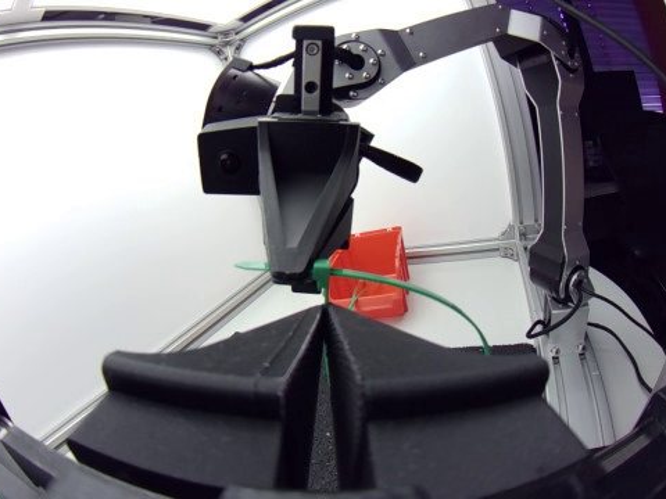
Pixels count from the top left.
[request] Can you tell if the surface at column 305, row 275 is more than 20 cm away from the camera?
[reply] no
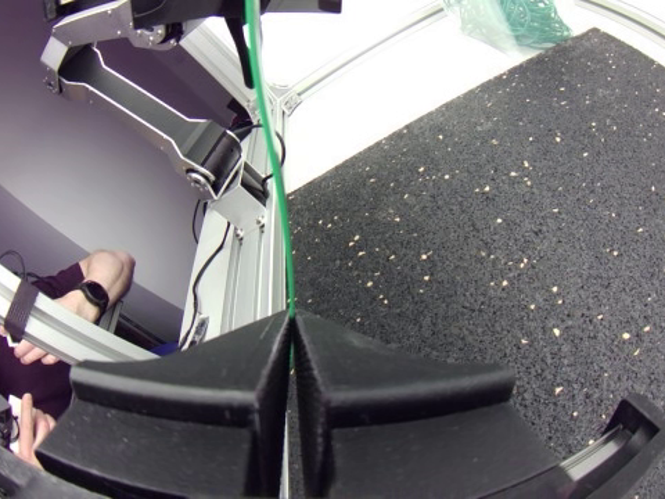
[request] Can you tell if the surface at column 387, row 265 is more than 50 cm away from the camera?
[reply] no
